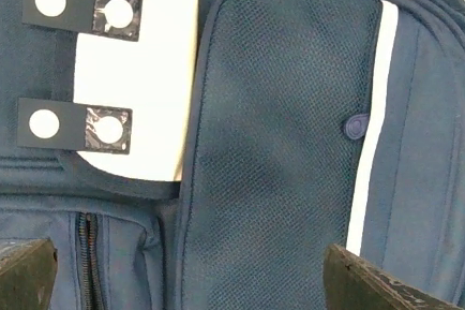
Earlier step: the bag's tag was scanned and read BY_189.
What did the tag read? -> BY_189
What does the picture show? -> A close-up of navy-blue fabric with a mesh panel, white trim, a zipper and two dark strips with white dots, with dark gripper tips at the lower corners.
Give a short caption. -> A robot gripper's close view of a navy-blue cloth bag.
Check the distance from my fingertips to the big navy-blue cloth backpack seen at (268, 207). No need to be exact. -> 12 centimetres.
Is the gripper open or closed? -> It looks open
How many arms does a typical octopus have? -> A typical octopus has eight arms.
